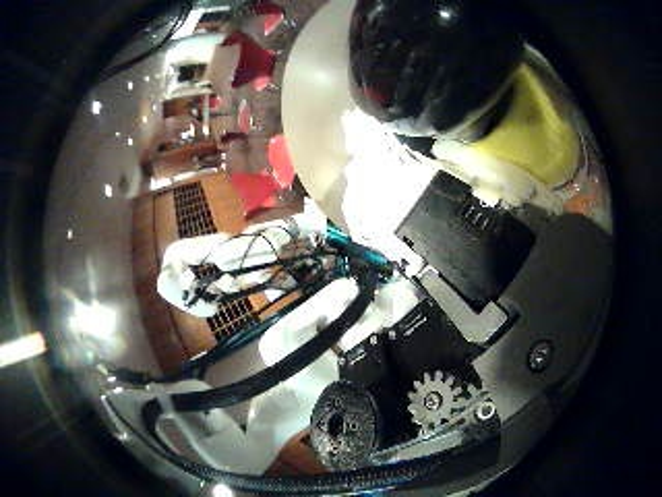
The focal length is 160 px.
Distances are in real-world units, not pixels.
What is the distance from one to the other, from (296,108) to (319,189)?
0.325 meters

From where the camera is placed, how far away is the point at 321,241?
723 mm

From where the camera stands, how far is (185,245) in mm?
365

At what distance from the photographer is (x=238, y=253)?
389mm

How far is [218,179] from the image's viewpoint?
3517 mm

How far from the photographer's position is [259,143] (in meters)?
2.117

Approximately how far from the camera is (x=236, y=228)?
10.875 feet

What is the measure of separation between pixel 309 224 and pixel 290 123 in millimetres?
414

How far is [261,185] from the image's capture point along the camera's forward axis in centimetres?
127.1

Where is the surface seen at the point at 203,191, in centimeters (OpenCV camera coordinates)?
(-319.2, -135.9, 323.1)

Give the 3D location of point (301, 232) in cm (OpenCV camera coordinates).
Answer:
(-11.1, -4.7, 62.9)

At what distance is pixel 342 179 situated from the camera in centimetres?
43.6

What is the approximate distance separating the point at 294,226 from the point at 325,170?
24.4 cm

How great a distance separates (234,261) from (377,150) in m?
0.433

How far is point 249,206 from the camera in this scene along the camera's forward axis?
42.17 inches

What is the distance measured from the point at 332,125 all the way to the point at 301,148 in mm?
166

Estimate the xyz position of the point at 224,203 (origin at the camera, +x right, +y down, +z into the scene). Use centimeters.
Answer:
(-256.7, -100.4, 338.0)
